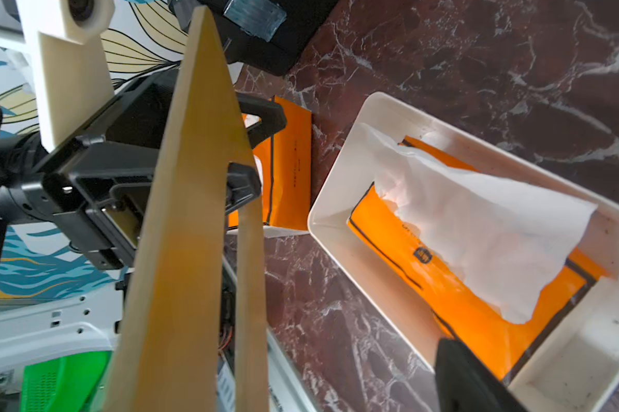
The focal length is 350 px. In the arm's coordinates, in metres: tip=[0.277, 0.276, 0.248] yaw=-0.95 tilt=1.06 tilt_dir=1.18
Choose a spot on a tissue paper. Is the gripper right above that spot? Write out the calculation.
Tissue paper: at (485, 224)
Spot straight below the gripper: (501, 331)
Error right in the picture ≈ 0.002 m
Error up in the picture ≈ 0.056 m
Picture right, in the arm's axes = (cos(yaw), sin(yaw)) = (cos(-0.95), sin(-0.95)) = (0.582, -0.813)
Picture up, in the arm's axes = (-sin(yaw), cos(yaw)) = (0.813, 0.582)
Move = error right × picture right + error up × picture up = 0.002 × (0.582, -0.813) + 0.056 × (0.813, 0.582) = (0.047, 0.031) m
Target = tip + move = (0.277, 0.276) + (0.047, 0.031) = (0.324, 0.307) m
Length of the move = √(0.047² + 0.031²) = 0.056 m
Lined up (within 0.02 m)? 0.056 ≥ 0.02, so no
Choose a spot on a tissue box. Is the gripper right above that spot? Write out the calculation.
Tissue box: at (487, 324)
Spot straight below the gripper: (501, 331)
Error right in the picture ≈ -0.007 m
Error up in the picture ≈ 0.004 m
Picture right, in the arm's axes = (cos(yaw), sin(yaw)) = (cos(-0.95), sin(-0.95)) = (0.582, -0.813)
Picture up, in the arm's axes = (-sin(yaw), cos(yaw)) = (0.813, 0.582)
Move = error right × picture right + error up × picture up = -0.007 × (0.582, -0.813) + 0.004 × (0.813, 0.582) = (-0.001, 0.008) m
Target = tip + move = (0.277, 0.276) + (-0.001, 0.008) = (0.276, 0.284) m
Length of the move = √((-0.001)² + 0.008²) = 0.008 m
Lined up (within 0.02 m)? 0.008 < 0.02, so yes
